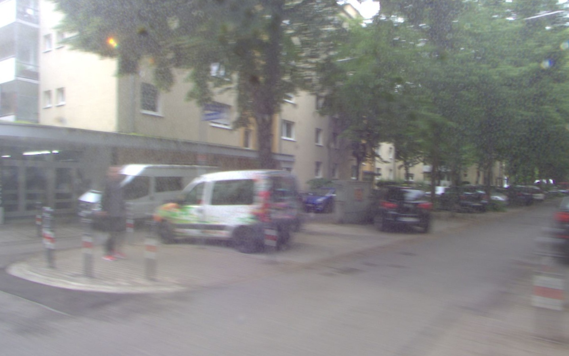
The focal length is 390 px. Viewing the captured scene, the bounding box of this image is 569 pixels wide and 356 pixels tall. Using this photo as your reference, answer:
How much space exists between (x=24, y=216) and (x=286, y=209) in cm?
1193

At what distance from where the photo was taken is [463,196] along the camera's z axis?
2087 cm

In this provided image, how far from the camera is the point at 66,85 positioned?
64.0ft

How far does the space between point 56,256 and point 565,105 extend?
33515 mm

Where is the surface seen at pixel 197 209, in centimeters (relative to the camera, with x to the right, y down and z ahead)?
(-207, 73, 934)

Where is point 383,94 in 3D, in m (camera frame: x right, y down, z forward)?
(4.34, -3.50, 16.84)

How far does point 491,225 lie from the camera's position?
1518 cm

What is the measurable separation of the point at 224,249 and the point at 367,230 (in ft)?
18.7

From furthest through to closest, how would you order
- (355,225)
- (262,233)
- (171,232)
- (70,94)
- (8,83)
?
(8,83)
(70,94)
(355,225)
(171,232)
(262,233)

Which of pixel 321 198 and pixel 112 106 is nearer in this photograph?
pixel 112 106

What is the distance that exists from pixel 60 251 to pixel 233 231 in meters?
3.74

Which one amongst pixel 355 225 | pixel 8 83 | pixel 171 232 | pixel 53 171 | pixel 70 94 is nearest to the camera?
pixel 171 232

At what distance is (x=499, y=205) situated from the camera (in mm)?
21851

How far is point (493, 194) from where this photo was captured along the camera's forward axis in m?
26.1

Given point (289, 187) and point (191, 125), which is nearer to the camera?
point (289, 187)

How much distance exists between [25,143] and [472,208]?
2163cm

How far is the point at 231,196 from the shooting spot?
32.6ft

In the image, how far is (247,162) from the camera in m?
25.1

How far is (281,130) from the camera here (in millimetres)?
28323

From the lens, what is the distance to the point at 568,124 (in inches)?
1091

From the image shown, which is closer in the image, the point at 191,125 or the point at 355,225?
the point at 355,225

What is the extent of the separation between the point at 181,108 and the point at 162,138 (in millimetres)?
3298

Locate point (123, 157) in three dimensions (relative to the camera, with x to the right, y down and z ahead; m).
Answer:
(-7.17, -0.87, 17.71)
